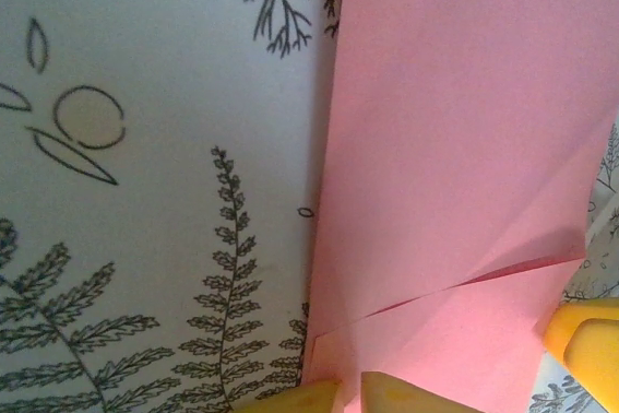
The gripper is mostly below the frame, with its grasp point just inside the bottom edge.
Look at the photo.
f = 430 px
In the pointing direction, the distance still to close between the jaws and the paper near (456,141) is 1.7cm.
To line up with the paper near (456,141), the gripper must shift right.
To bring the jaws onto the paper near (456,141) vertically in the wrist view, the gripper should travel 5.2cm up.
